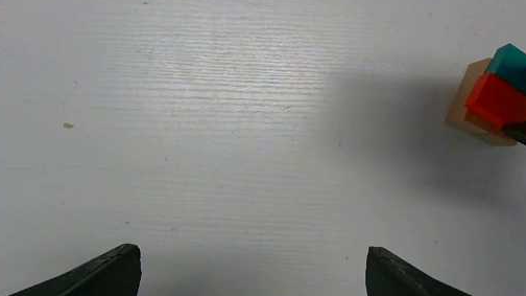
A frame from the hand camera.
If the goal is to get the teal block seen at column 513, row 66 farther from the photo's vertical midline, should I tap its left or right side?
left

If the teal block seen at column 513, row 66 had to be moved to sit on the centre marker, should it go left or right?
left

